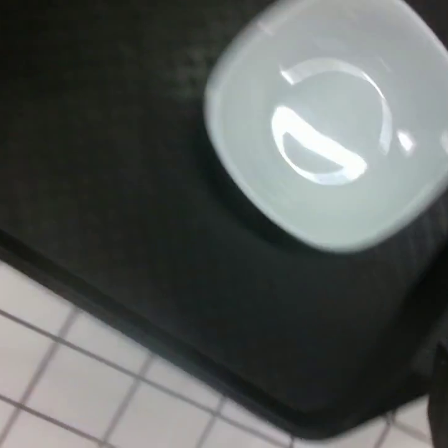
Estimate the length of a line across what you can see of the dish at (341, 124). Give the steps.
Physical size ≈ 13.6 cm
Opposite edges: (247, 198), (431, 31)
Size in the image = √((431 - 247)² + (198 - 31)²) = 248 px
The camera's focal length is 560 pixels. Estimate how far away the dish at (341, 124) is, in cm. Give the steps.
Distance from the camera = focal length × physical size / size in the image = 560 × 13.6 / 248 = 30.7 cm
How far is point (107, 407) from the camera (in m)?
0.32
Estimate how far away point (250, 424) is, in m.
0.33
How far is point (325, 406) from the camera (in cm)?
33.5
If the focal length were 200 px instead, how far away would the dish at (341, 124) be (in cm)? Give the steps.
Distance from the camera = focal length × physical size / size in the image = 200 × 13.6 / 248 = 11.0 cm
